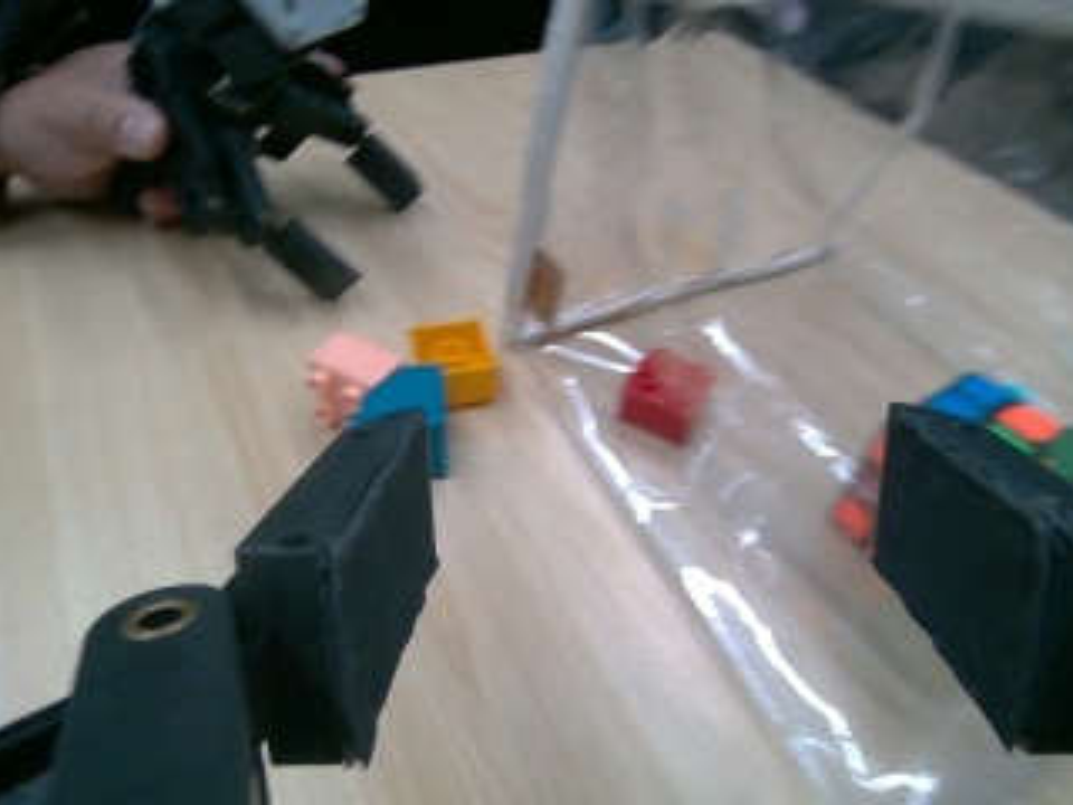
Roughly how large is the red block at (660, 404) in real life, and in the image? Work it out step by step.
Real size ~ 3.4 cm
Opposite edges: (649, 431), (681, 357)
Size in pixels = sqrt((681 - 649)**2 + (431 - 357)**2) = 81 px
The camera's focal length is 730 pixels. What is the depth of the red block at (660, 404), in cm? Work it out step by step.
Distance from the camera = focal length * real size / size in pixels = 730 * 3.4 / 81 = 30.6 cm
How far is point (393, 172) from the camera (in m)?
0.39
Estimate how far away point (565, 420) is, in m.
0.31
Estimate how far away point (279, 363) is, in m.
0.32
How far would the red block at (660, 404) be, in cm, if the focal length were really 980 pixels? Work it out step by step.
Distance from the camera = focal length * real size / size in pixels = 980 * 3.4 / 81 = 41.1 cm
